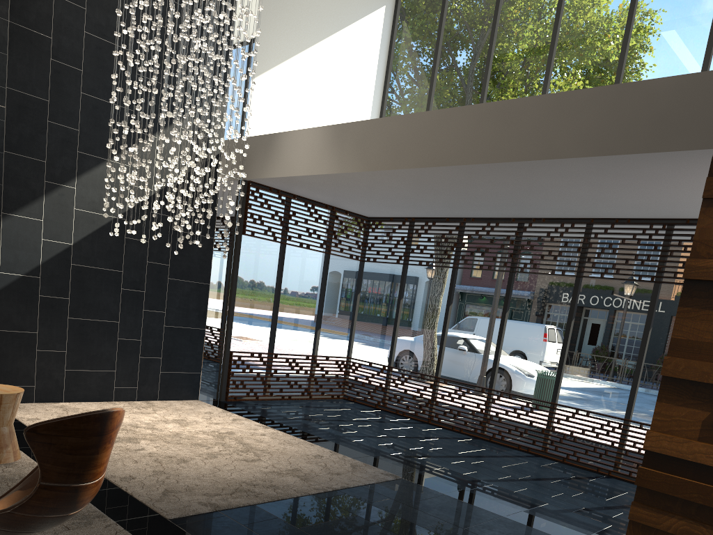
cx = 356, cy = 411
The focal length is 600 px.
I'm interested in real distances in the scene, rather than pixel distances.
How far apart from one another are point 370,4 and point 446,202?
353 cm

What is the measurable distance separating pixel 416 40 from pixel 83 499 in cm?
836

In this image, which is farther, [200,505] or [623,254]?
[623,254]

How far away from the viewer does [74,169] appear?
6.07 metres

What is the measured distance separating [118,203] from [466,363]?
4601 millimetres

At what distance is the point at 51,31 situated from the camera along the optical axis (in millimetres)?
5662

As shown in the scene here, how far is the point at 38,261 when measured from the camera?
6017mm

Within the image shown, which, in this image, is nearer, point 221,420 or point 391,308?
point 221,420

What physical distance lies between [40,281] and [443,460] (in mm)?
4515

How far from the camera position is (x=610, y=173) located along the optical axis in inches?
191

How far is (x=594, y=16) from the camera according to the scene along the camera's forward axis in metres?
6.73

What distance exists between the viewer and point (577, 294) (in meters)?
6.94

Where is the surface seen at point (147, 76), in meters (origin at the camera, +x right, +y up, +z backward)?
(-2.22, 3.56, -6.38)

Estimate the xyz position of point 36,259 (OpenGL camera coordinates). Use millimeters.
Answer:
(-3196, 1521, -5998)

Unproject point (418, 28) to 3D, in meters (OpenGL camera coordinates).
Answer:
(0.87, 5.35, -8.38)

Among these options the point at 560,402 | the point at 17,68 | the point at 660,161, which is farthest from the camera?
the point at 560,402

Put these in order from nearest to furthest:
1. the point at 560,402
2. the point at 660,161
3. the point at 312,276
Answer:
the point at 660,161, the point at 560,402, the point at 312,276

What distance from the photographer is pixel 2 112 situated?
5.52m

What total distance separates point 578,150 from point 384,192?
112 inches

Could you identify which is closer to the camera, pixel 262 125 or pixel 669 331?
pixel 669 331

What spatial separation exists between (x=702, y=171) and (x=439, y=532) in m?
3.31

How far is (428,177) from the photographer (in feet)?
19.5

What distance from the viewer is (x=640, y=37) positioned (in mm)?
6408
